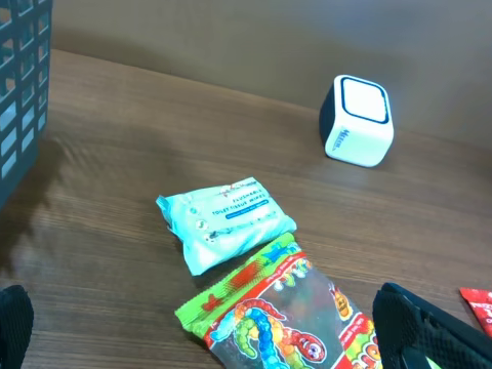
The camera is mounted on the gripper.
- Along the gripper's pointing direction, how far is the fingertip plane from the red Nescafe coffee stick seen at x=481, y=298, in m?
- 0.179 meters
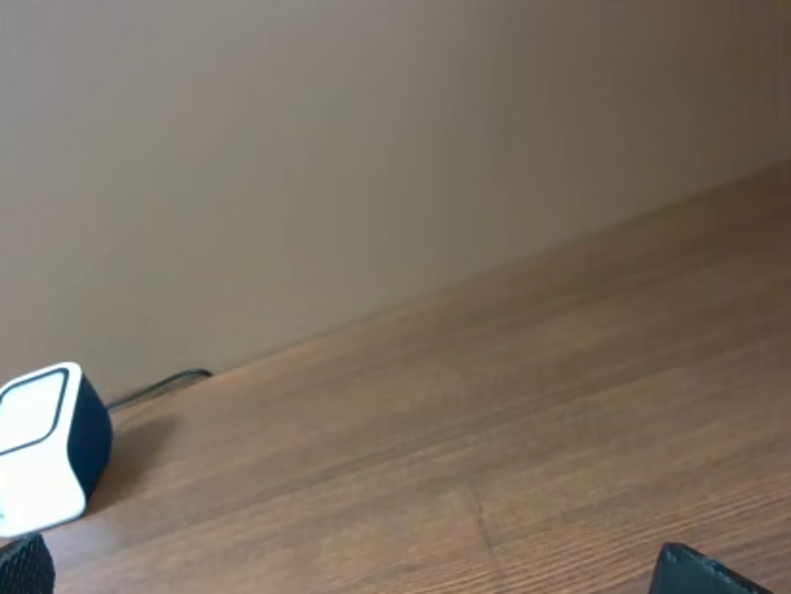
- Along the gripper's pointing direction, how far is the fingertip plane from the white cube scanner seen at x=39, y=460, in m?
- 0.315 meters
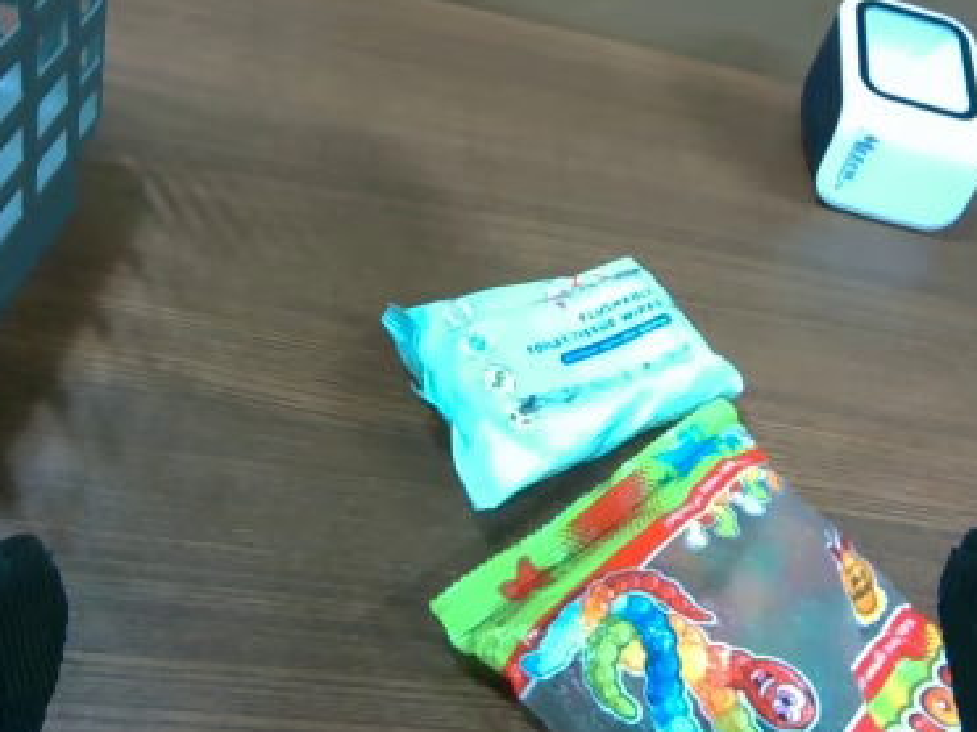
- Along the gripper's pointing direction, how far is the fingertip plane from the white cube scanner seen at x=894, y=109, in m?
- 0.385 meters
